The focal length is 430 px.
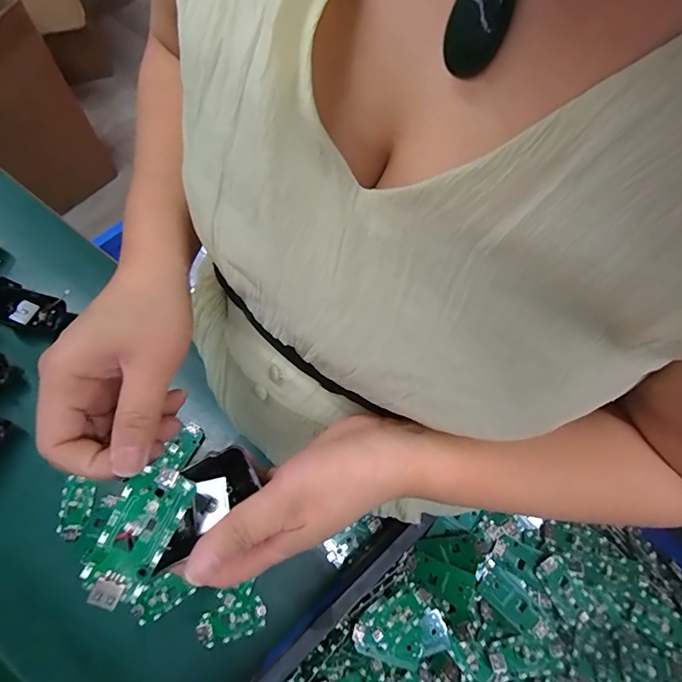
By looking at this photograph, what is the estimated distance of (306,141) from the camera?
14.8 centimetres

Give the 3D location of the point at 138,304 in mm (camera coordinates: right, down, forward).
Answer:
(-99, -18, 209)

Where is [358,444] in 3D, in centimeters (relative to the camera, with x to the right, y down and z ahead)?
(0.9, 5.0, 20.8)

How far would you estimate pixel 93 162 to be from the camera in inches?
57.54

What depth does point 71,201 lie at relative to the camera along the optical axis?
1434 millimetres

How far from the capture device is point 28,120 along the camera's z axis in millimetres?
1170

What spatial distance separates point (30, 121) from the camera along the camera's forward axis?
3.865 ft

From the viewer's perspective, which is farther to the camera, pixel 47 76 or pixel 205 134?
pixel 47 76

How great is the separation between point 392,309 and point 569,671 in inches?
16.25

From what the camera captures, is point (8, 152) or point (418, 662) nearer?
point (418, 662)

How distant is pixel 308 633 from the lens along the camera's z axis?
0.35m

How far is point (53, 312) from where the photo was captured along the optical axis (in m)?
0.52

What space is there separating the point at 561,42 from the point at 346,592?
0.39 metres

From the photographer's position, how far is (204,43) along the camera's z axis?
166mm

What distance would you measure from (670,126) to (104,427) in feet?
0.87

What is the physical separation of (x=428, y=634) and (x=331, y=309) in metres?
0.37

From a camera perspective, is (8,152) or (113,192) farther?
(113,192)

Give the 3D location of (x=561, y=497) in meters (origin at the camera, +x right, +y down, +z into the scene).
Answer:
(0.120, 0.085, 0.234)

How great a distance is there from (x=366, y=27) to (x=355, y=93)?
0.02 metres

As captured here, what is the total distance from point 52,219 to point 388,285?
26.71 inches

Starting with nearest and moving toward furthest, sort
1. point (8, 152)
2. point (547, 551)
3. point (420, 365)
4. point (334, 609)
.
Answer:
1. point (420, 365)
2. point (334, 609)
3. point (547, 551)
4. point (8, 152)

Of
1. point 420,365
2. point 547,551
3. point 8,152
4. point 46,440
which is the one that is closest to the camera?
point 420,365

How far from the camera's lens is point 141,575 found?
0.676 ft
